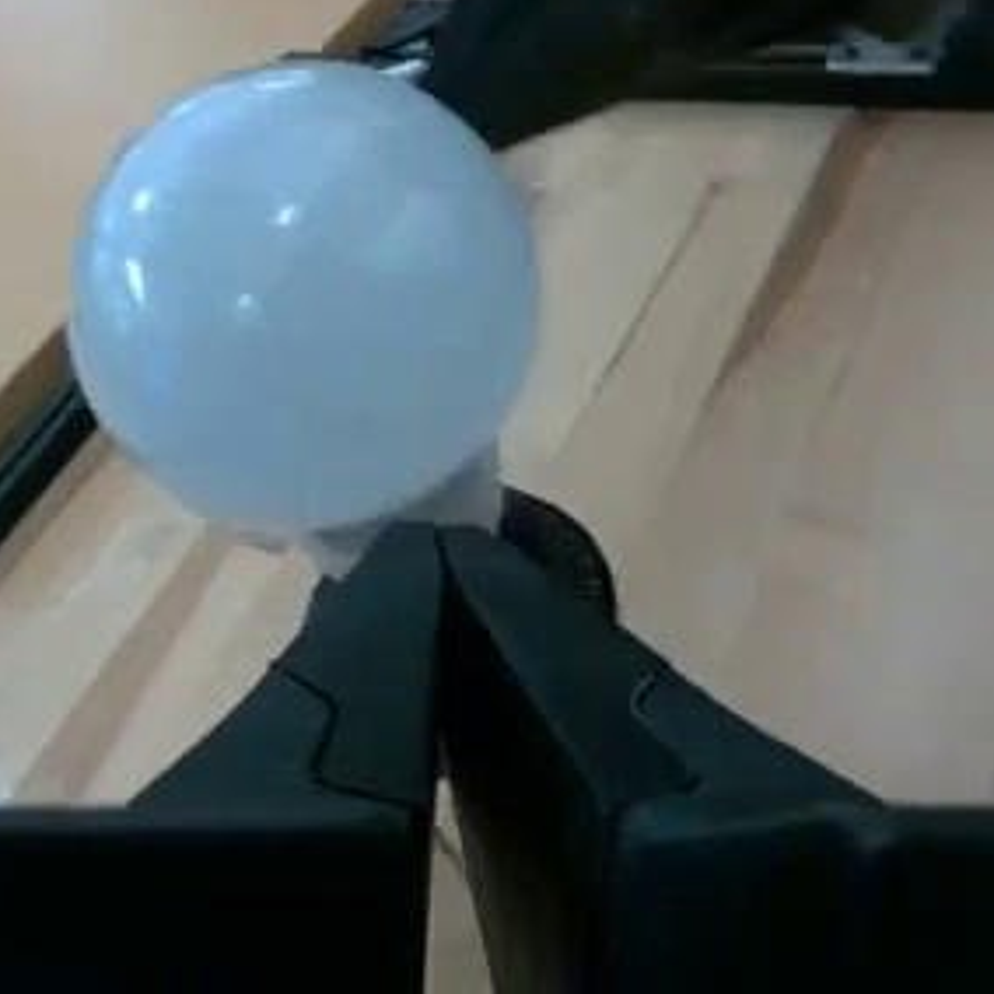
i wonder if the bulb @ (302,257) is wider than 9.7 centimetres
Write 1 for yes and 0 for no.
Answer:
0
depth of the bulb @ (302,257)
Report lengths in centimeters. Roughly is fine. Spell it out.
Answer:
Twelve centimetres.
